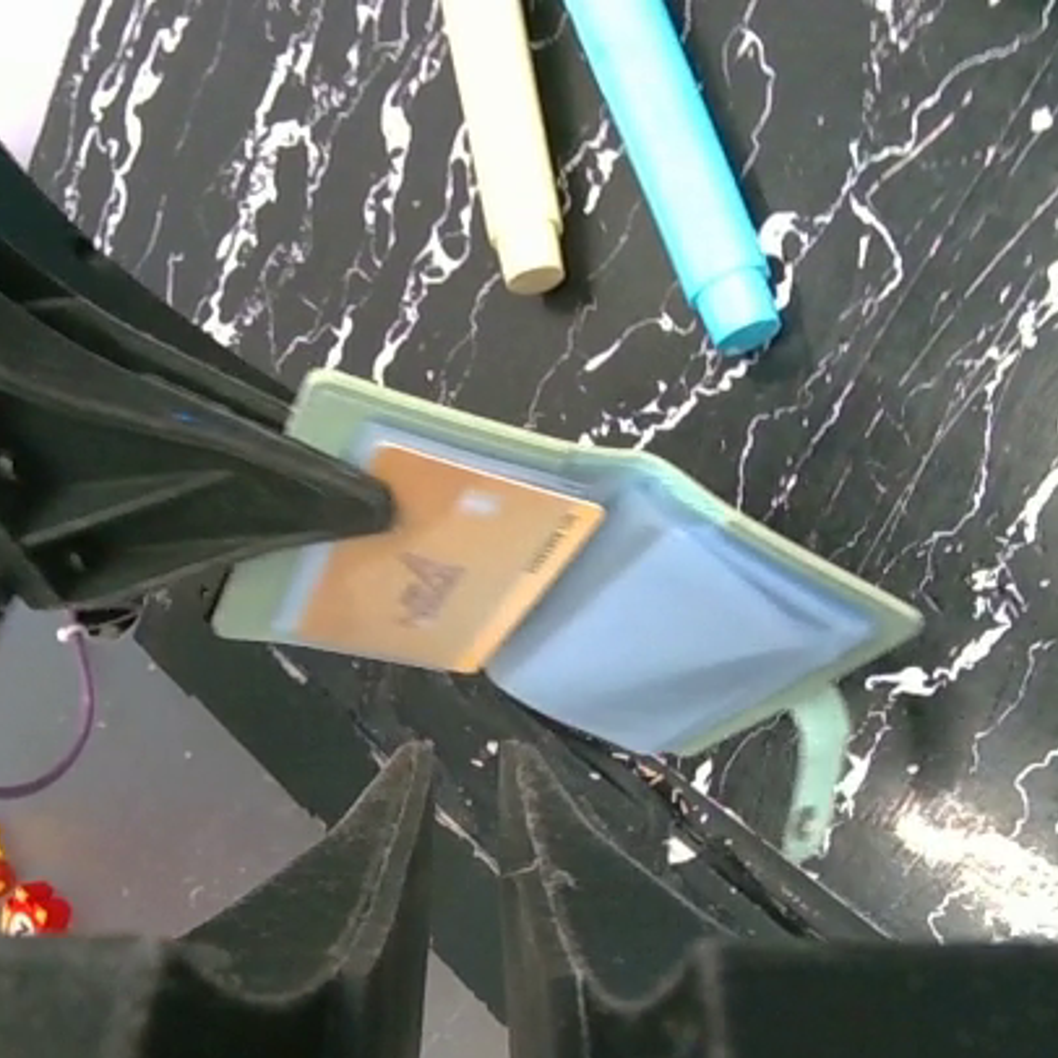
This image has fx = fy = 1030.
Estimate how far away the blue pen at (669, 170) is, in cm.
37.0
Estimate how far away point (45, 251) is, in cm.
20.5
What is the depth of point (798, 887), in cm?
37.3
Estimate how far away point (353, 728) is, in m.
0.500
